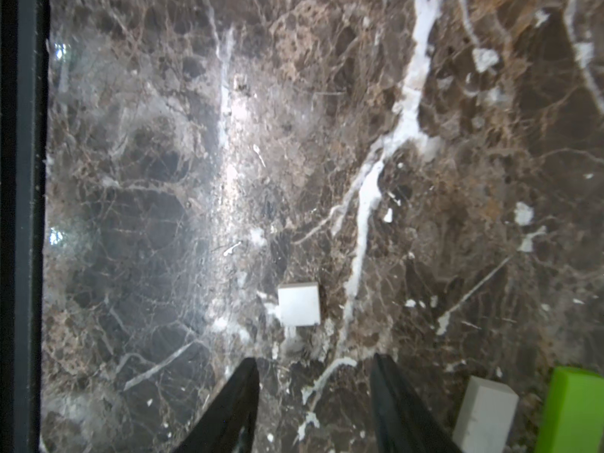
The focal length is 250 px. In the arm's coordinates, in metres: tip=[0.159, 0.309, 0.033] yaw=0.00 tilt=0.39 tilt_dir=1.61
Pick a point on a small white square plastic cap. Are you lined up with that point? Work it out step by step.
Small white square plastic cap: pixel (299, 305)
Where the gripper would land: (318, 336)
Offset right in the picture ≈ -0.009 m
Offset up in the picture ≈ 0.017 m
Picture right, in the arm's axes = (cos(yaw), sin(yaw)) = (cos(0.00), sin(0.00)) = (1.000, 0.000)
Picture up, in the arm's axes = (-sin(yaw), cos(yaw)) = (0.000, 1.000)
Move = offset right · picture right + offset up · picture up = -0.009 · (1.000, 0.000) + 0.017 · (0.000, 1.000) = (-0.009, 0.017) m
Goal = tip + move = (0.159, 0.309) + (-0.009, 0.017) = (0.150, 0.326) m
Distance to move = √((-0.009)² + 0.017²) = 0.019 m
Lined up (within 0.02 m)? 0.019 < 0.02, so yes
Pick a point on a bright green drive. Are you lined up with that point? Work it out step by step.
Bright green drive: pixel (574, 412)
Where the gripper would land: (318, 336)
Offset right in the picture ≈ 0.110 m
Offset up in the picture ≈ -0.024 m
Picture right, in the arm's axes = (cos(yaw), sin(yaw)) = (cos(0.00), sin(0.00)) = (1.000, 0.000)
Picture up, in the arm's axes = (-sin(yaw), cos(yaw)) = (0.000, 1.000)
Move = offset right · picture right + offset up · picture up = 0.110 · (1.000, 0.000) + (-0.024) · (0.000, 1.000) = (0.110, -0.024) m
Goal = tip + move = (0.159, 0.309) + (0.110, -0.024) = (0.269, 0.285) m
Distance to move = √(0.110² + (-0.024)²) = 0.113 m
Lined up (within 0.02 m)? 0.113 ≥ 0.02, so no
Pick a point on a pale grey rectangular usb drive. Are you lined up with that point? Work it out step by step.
Pale grey rectangular usb drive: pixel (486, 407)
Where the gripper would land: (318, 336)
Offset right in the picture ≈ 0.075 m
Offset up in the picture ≈ -0.025 m
Picture right, in the arm's axes = (cos(yaw), sin(yaw)) = (cos(0.00), sin(0.00)) = (1.000, 0.000)
Picture up, in the arm's axes = (-sin(yaw), cos(yaw)) = (0.000, 1.000)
Move = offset right · picture right + offset up · picture up = 0.075 · (1.000, 0.000) + (-0.025) · (0.000, 1.000) = (0.075, -0.025) m
Goal = tip + move = (0.159, 0.309) + (0.075, -0.025) = (0.234, 0.284) m
Distance to move = √(0.075² + (-0.025)²) = 0.079 m
Lined up (within 0.02 m)? 0.079 ≥ 0.02, so no
